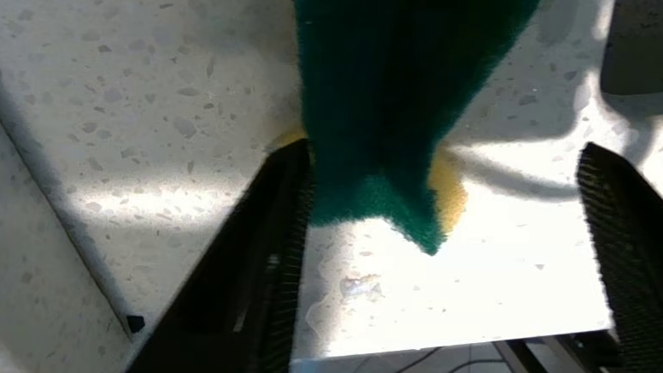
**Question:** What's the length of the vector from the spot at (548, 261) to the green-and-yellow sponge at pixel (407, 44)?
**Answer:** ~9.8 cm

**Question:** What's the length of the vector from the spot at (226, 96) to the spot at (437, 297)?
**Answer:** ~10.1 cm

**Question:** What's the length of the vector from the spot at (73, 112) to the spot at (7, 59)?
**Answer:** ~1.8 cm

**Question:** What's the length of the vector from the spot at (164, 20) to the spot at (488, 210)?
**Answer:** ~10.4 cm

